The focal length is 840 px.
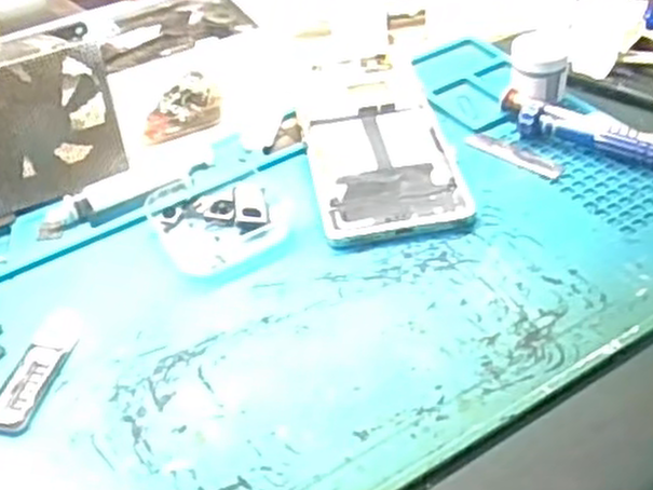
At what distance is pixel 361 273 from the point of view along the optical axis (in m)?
0.400

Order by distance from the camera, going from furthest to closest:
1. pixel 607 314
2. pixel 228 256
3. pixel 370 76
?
pixel 370 76 > pixel 228 256 > pixel 607 314

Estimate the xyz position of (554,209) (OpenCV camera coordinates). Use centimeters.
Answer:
(11.5, -1.8, 42.4)

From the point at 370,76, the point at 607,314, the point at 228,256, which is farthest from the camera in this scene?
the point at 370,76

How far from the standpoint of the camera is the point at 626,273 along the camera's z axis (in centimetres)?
38.5

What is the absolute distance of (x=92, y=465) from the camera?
33.1 cm

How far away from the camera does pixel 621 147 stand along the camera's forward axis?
1.444 feet

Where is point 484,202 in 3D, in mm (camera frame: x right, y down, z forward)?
(81, -22, 433)

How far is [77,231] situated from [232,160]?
3.70 inches

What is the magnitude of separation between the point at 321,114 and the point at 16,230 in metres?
0.180

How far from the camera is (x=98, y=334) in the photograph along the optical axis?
385 millimetres

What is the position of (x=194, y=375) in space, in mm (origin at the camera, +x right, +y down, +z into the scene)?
(-56, 56, 361)

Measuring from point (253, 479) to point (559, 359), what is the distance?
0.135 m

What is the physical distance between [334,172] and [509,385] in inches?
6.21

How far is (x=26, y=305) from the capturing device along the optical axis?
40.1 centimetres

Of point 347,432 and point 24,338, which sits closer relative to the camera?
point 347,432

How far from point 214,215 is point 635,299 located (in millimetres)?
209

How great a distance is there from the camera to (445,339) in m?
0.364

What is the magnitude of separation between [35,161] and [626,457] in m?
0.323

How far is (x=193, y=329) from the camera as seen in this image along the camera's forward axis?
1.250 ft

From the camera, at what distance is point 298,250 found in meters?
0.412

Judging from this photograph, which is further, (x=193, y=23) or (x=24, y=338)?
(x=193, y=23)

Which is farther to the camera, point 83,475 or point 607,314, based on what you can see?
point 607,314
